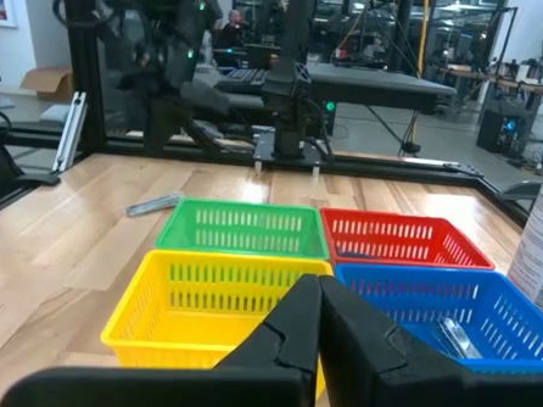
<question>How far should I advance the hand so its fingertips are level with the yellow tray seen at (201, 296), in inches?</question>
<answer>7.9 in</answer>
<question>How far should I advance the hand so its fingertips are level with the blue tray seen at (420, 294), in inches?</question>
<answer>8.2 in</answer>
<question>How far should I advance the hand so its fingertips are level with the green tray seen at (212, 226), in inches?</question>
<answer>12.4 in</answer>
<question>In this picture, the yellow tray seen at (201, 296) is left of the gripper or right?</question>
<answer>Left</answer>
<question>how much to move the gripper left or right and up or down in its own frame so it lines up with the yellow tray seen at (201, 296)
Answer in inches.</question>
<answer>3.3 in to the left, 4.9 in down</answer>
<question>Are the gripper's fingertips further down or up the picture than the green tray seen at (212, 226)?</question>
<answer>Down</answer>
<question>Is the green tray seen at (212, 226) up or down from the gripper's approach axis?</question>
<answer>Down</answer>
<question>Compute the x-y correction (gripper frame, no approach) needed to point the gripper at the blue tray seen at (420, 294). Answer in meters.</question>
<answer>0.108 m to the right, 0.126 m down</answer>
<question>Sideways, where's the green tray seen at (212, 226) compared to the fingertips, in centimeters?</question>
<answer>9.4 cm to the left</answer>
